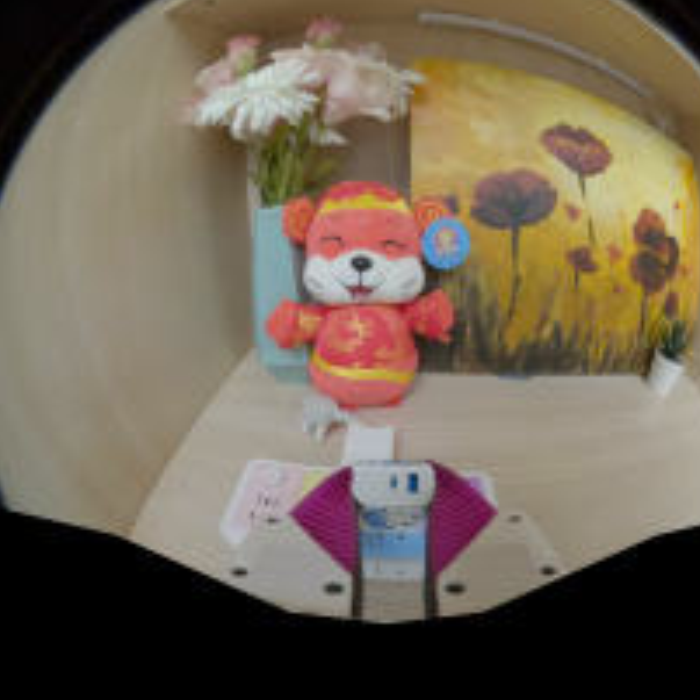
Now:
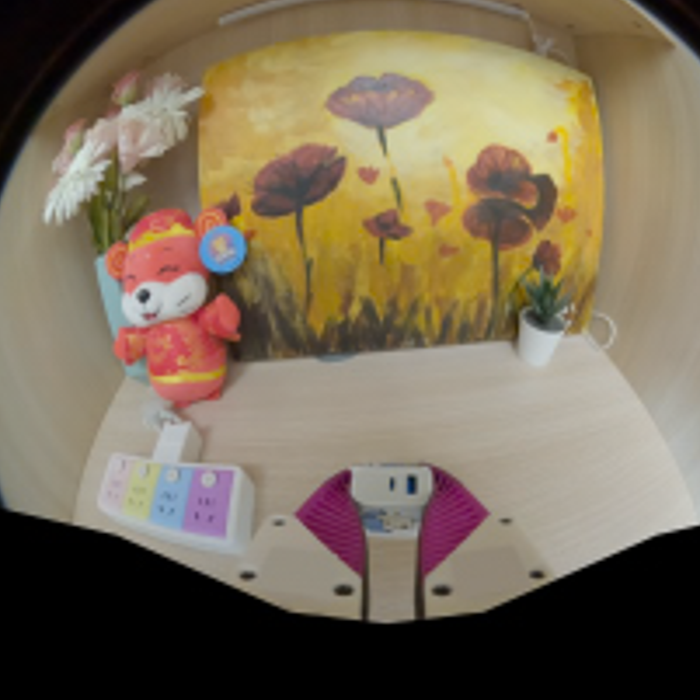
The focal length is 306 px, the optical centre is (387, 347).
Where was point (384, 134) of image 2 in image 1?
[584, 180]
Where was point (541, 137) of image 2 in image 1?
[671, 205]
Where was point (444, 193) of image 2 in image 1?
[619, 241]
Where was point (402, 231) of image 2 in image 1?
[591, 267]
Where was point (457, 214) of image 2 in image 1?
[626, 260]
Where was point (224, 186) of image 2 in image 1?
[442, 182]
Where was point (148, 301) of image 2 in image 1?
[366, 271]
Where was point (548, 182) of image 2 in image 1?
[675, 244]
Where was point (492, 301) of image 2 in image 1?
[637, 338]
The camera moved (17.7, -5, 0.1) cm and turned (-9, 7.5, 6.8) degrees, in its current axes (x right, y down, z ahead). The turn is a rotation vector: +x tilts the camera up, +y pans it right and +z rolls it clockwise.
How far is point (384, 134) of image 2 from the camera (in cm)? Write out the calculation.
In image 1: (584, 180)
Lens distortion: too large to triangulate
Depth ≈ 25.4 cm
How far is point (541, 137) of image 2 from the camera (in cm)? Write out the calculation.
In image 1: (671, 205)
Lens distortion: too large to triangulate
Depth ≈ 25.3 cm
